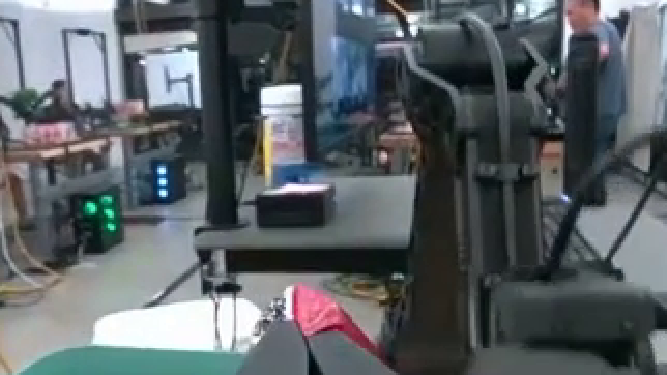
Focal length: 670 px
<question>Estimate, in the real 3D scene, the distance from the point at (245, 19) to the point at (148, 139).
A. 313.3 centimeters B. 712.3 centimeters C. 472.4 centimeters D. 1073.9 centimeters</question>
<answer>C</answer>
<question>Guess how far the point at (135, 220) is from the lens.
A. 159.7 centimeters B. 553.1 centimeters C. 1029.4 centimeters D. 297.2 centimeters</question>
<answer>B</answer>
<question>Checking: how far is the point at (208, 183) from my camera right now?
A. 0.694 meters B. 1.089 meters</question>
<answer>B</answer>
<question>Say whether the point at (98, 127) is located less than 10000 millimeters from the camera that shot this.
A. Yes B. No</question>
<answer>A</answer>
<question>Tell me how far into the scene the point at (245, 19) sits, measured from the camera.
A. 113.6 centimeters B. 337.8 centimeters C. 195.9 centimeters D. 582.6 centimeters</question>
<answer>A</answer>
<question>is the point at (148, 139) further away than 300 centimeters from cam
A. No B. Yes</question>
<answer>B</answer>
